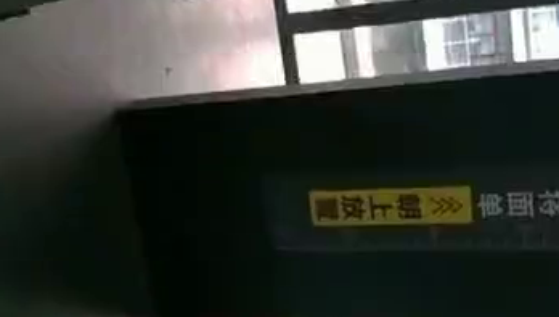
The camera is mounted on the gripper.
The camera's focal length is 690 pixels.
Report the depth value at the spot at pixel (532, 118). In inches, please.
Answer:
Approx. 13.9 inches
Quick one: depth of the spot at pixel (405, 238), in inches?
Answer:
Approx. 15.6 inches
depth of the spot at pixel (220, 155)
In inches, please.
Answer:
Approx. 16.7 inches
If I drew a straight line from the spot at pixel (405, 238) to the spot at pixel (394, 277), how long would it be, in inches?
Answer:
Approx. 1.0 inches
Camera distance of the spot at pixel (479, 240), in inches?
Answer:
Approx. 15.0 inches
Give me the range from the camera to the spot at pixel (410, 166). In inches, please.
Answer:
Approx. 15.1 inches
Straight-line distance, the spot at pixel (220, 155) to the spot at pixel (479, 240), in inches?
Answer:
Approx. 6.3 inches
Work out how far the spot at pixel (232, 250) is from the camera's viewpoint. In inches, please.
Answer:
Approx. 17.2 inches
